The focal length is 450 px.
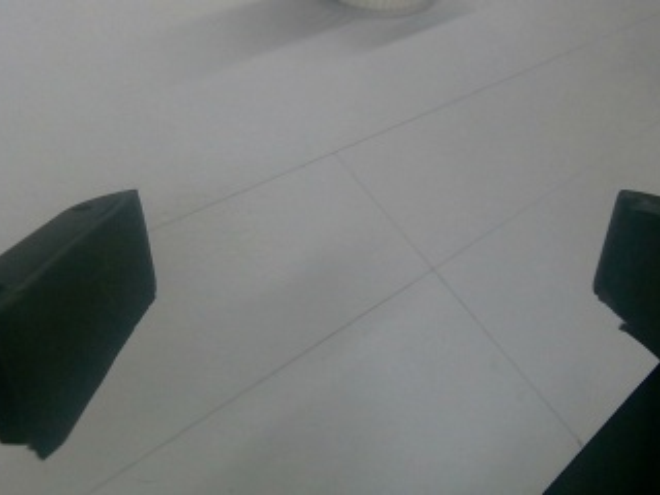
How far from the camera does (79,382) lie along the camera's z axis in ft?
0.22

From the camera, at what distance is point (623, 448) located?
20.4 centimetres

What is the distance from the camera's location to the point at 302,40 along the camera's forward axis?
322 mm

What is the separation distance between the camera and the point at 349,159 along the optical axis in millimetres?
271

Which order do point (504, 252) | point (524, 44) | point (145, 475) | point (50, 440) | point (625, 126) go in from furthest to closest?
point (524, 44) > point (625, 126) > point (504, 252) > point (145, 475) > point (50, 440)

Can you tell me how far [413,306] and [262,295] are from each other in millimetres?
75

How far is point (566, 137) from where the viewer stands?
313 millimetres

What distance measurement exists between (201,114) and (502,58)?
0.785ft

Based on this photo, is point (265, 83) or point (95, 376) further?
point (265, 83)

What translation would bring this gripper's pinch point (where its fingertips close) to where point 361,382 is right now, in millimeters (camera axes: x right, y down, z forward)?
(6, 66, 94)

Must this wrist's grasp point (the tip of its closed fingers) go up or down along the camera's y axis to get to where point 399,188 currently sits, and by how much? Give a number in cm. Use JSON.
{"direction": "up", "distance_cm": 3.0}

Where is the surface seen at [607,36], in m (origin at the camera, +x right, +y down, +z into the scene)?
(0.252, -0.192, 0.394)

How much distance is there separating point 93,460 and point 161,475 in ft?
0.08

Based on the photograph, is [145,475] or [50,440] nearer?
[50,440]

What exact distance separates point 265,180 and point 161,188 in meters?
0.05

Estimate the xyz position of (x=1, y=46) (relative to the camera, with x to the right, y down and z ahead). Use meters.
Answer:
(-0.196, -0.120, 0.273)

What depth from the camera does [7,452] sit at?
0.548ft

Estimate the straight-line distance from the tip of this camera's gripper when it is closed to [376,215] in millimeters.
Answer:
146

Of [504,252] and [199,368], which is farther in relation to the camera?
[504,252]

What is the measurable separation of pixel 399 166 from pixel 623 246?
0.20 meters

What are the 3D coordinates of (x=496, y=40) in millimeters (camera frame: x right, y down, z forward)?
(137, -171, 362)

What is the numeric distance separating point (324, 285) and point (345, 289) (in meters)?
0.01

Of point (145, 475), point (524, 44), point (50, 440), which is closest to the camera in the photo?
point (50, 440)

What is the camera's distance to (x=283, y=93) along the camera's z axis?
11.46 inches

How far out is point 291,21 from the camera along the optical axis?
1.086 feet

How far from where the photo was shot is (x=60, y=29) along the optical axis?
0.947 ft

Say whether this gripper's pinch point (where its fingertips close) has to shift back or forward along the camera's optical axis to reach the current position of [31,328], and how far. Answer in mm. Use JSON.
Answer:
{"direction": "back", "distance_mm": 48}
